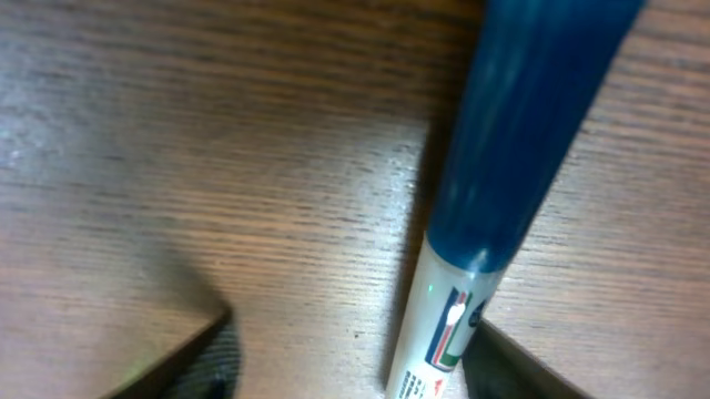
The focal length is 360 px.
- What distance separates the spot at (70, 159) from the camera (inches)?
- about 2.4 inches
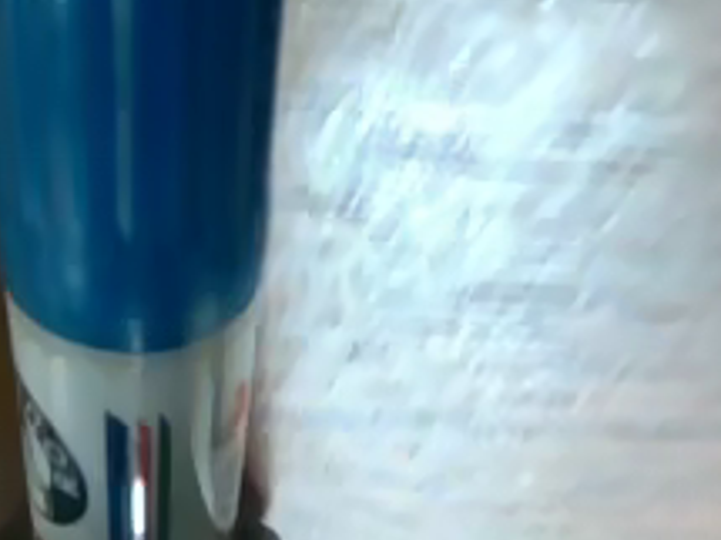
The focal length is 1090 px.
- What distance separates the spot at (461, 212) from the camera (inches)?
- about 3.0 inches
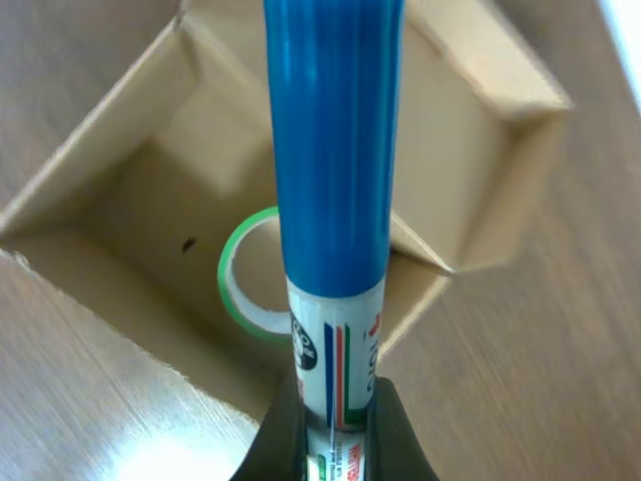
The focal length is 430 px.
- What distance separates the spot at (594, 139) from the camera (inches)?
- about 14.2 inches
